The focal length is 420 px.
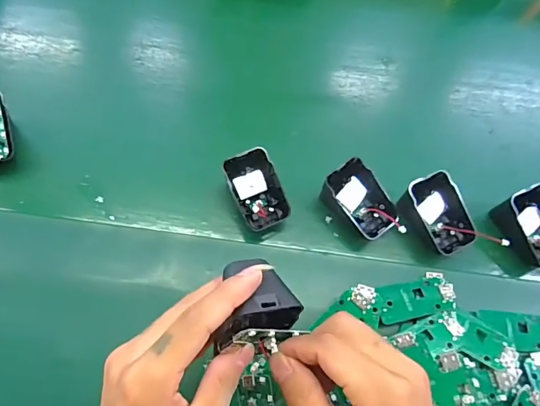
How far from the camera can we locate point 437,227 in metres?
0.391

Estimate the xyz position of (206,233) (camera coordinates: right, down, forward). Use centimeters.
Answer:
(-6.0, 2.8, 38.2)

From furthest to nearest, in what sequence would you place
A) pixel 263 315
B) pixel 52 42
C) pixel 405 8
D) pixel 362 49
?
pixel 362 49
pixel 405 8
pixel 52 42
pixel 263 315

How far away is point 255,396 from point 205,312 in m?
0.134

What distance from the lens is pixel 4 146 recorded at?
378mm

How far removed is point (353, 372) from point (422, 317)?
148 mm

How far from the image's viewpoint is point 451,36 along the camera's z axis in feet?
2.239

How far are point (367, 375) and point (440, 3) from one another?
1.954 feet

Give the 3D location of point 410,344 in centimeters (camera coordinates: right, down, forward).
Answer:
(10.6, 10.9, 33.1)

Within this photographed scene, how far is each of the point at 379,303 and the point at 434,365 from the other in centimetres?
5.8

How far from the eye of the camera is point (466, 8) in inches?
25.22

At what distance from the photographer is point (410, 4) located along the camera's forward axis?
0.652m

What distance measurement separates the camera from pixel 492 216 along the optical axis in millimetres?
416

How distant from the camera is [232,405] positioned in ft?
1.003

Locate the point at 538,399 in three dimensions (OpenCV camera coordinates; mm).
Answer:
(198, 146, 330)

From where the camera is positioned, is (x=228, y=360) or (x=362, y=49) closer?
(x=228, y=360)

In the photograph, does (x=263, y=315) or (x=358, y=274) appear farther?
(x=358, y=274)

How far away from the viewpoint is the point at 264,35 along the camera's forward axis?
761mm

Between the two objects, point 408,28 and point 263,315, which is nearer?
point 263,315

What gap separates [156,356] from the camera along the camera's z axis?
0.202 metres

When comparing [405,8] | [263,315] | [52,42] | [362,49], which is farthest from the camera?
[362,49]

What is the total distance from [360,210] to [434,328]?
0.114 metres
